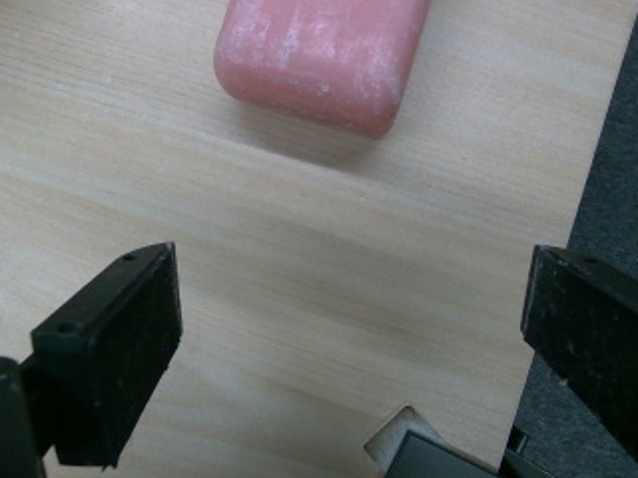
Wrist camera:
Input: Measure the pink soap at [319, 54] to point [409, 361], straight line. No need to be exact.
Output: 96 mm
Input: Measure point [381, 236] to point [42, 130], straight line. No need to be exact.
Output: 118 mm
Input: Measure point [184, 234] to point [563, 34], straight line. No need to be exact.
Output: 140 mm
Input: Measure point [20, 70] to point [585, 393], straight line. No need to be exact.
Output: 183 mm
